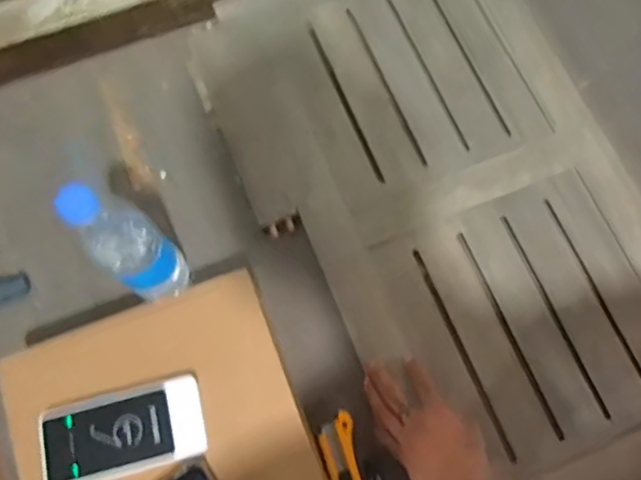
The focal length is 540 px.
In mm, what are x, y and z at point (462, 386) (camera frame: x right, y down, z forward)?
(157, 162, 566)

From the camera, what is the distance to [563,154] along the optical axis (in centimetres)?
65.6

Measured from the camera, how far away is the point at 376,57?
0.732 metres

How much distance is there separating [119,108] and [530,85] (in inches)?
20.99

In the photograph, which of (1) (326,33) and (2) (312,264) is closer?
(2) (312,264)

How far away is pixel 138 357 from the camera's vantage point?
52.3cm

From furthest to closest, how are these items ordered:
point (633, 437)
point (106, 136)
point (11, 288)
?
point (106, 136) → point (11, 288) → point (633, 437)

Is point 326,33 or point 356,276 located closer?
point 356,276

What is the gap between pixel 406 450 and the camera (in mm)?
499

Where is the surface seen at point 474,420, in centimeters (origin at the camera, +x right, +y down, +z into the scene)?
(16.8, 19.6, 55.1)

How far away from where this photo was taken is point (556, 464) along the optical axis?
0.526 metres

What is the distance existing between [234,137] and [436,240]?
28.3 cm

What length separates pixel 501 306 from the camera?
598mm

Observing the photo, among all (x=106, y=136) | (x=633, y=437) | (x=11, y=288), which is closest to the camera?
(x=633, y=437)

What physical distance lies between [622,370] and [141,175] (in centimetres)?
61.7

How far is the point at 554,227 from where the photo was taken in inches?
24.72

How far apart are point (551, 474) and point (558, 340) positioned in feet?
0.478

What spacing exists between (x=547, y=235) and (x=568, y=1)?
0.389m

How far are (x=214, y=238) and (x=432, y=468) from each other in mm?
365

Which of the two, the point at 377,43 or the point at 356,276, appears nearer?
the point at 356,276

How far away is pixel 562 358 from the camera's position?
56.9cm

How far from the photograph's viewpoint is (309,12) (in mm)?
756

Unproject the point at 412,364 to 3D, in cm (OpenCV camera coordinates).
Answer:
(9.9, 13.3, 55.0)
